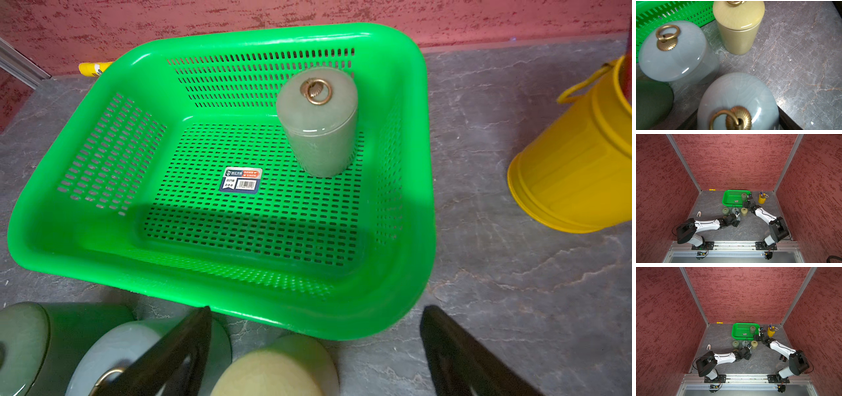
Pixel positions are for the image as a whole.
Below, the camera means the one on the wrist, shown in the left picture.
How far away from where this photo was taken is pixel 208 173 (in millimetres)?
308

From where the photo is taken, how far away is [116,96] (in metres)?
0.281

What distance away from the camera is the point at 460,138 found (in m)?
0.268

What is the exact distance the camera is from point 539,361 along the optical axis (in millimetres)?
182

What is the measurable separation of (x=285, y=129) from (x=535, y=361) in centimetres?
28.2

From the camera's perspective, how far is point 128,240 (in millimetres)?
280

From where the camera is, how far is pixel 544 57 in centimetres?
29.0

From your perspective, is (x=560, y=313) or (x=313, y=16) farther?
(x=313, y=16)

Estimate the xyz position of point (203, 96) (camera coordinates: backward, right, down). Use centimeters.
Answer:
(-32.5, -15.8, -13.3)

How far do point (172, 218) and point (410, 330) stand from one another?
0.976ft

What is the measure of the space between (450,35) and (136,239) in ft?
1.735

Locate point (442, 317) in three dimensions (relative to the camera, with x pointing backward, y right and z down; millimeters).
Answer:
(-83, 49, 43)

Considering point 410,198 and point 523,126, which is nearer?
point 410,198

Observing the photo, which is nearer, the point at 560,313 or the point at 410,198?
the point at 410,198

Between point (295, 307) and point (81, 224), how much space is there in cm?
26.8

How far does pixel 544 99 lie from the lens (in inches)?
10.58

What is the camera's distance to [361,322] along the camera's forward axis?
0.428ft
